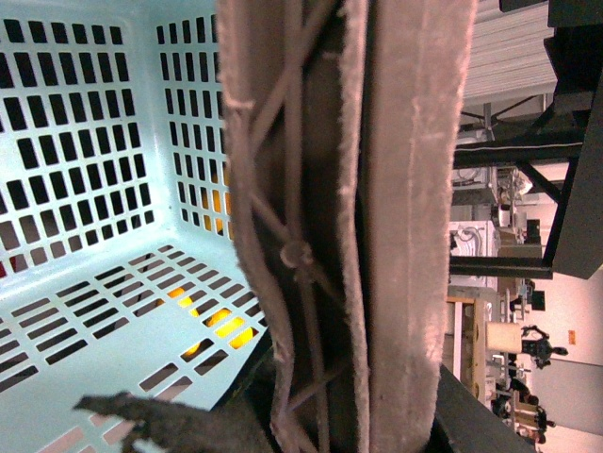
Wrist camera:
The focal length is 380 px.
(1) How far is it from point (157, 336) over to point (116, 245), in inches?
Solution: Just about 4.7 inches.
(2) How far from the camera would you say point (98, 121) is, in inches?
Solution: 11.6 inches, roughly.
(3) Please tell me whether point (408, 334) or point (171, 370) is farther from the camera.
Solution: It would be point (171, 370).
(4) Depth estimate for point (157, 336), please. Give it in inches.
Solution: Point (157, 336) sits about 10.3 inches away.
